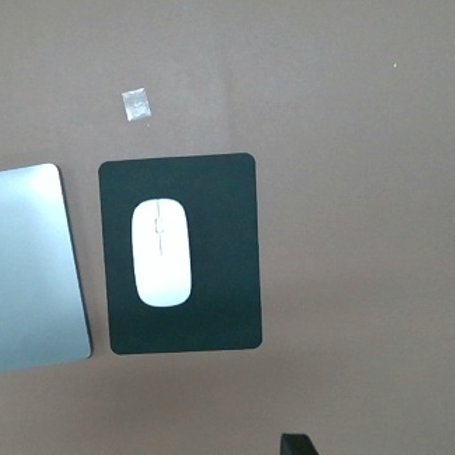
Q: wrist camera: gripper needs up or down to point at the mouse?
A: Up
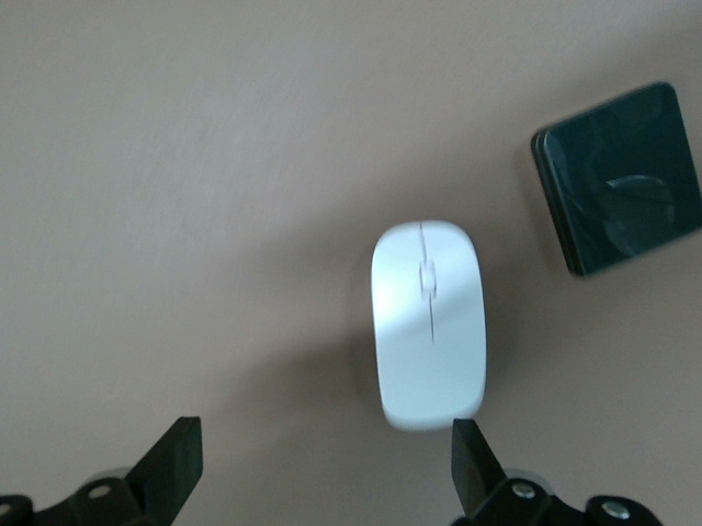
Q: wrist camera: gripper needs up or down to point at the mouse at pixel column 425, row 271?
A: Up
